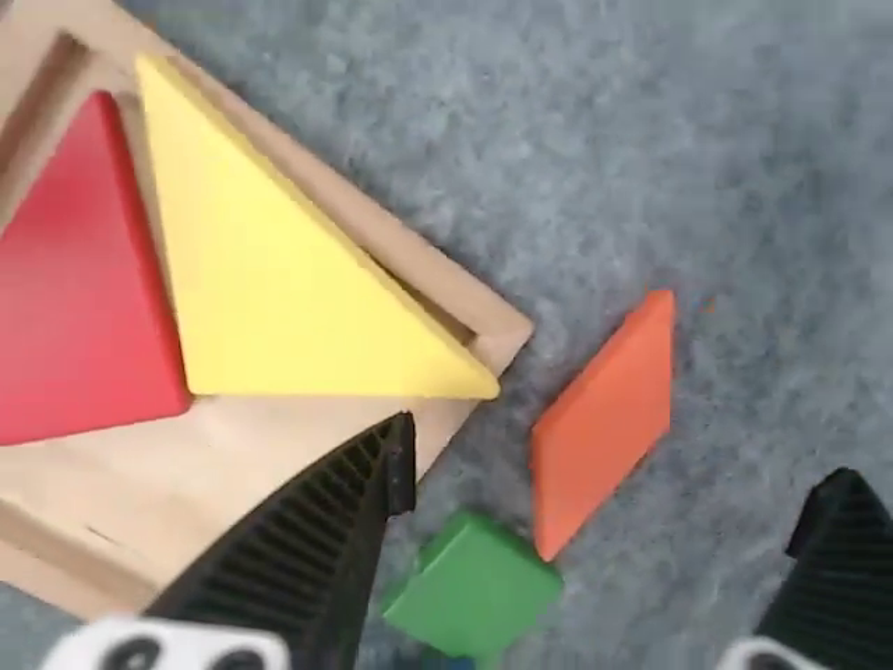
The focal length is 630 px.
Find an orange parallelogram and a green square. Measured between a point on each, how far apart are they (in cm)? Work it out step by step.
Orange parallelogram: pixel (602, 418), depth: about 15.7 cm
Green square: pixel (473, 586), depth: about 16.7 cm
Gap across the image: about 5.5 cm
Depth gap = 16.7 - 15.7 = 1.0 cm
Total distance = sqrt(gap across the image^2 + depth gap^2) = sqrt(5.5^2 + 1.0^2) = 5.6 cm
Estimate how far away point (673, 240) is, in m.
0.159
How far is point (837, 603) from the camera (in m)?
0.082
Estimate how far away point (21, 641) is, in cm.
16.3
